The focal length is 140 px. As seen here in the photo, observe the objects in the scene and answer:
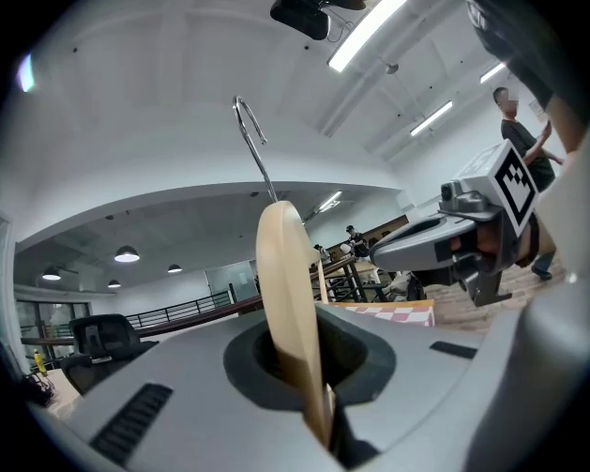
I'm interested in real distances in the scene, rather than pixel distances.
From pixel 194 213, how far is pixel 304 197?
3477mm

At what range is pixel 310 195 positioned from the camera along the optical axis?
484.1 cm

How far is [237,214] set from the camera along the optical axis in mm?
4405

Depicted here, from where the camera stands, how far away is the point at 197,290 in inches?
196.97

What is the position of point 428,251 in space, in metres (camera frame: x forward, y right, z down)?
(0.094, 0.114, 0.013)

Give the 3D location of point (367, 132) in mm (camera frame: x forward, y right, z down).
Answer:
(2743, 1733, -2502)

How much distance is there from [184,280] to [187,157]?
18.404 ft

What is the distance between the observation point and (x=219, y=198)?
10.813ft

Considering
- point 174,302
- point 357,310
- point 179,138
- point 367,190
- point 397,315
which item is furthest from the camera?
point 174,302

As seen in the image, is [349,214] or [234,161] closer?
[234,161]

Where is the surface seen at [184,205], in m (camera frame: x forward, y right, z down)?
(2.949, -2.720, -0.755)

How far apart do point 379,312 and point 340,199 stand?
4831mm

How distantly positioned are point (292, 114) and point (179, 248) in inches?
227.91

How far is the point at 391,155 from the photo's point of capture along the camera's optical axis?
3.481 meters

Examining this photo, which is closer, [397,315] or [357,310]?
[397,315]

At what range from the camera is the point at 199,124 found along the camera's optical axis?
141.3cm

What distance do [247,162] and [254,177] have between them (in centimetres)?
25.2

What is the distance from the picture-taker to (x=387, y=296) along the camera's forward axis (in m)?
1.211

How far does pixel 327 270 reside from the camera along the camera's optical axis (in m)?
1.583

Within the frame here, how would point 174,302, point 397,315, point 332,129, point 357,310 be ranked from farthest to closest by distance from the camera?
point 174,302 → point 332,129 → point 357,310 → point 397,315

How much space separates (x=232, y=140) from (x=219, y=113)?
2.232 feet

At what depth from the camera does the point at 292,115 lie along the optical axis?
7.115 feet

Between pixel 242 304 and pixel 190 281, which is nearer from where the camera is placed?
pixel 242 304
